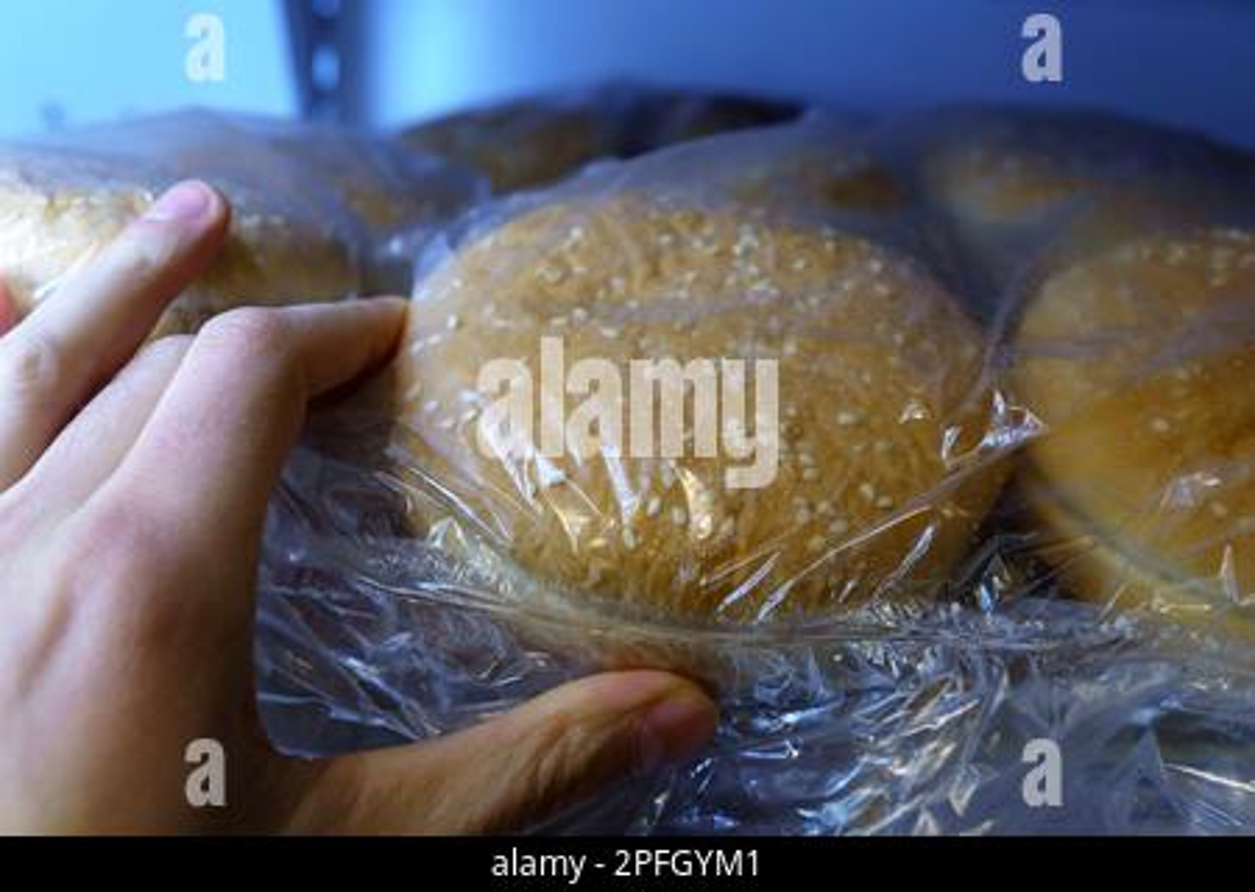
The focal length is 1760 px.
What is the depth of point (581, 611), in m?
0.30
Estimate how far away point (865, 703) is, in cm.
30.9
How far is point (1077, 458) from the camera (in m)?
0.31
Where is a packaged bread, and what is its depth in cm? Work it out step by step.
Pixel: (743, 436)
Opposite edges: (397, 363), (999, 464)
Apparent size = sqrt((999 - 397)^2 + (464 - 363)^2) = 610 px
Real size: about 10.5 cm
Depth = focal length * real size / apparent size = 1760 * 10.5 / 610 = 30.3 cm
